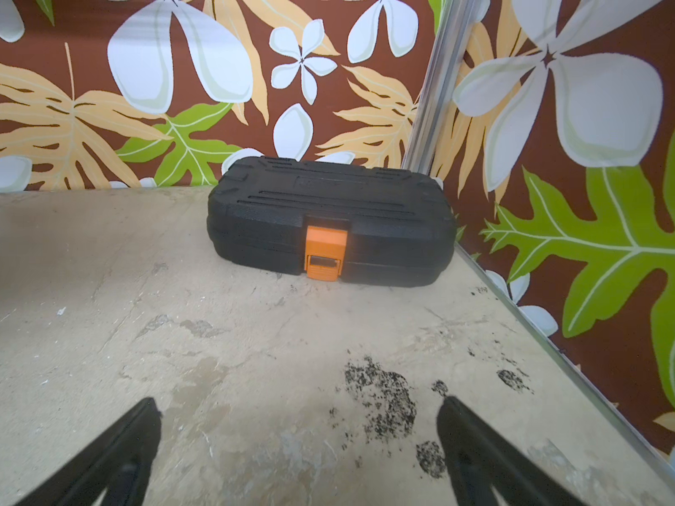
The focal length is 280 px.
Compute the lateral displacement of the black case at 332,219 from the center of the fingertips. [cm] Tell me briefly. Answer: Looks like 3.0 centimetres right.
Please estimate how far the black case at 332,219 lies ahead of the gripper tips along its pointing axis. [cm] Tell me briefly. Answer: About 18.0 centimetres.
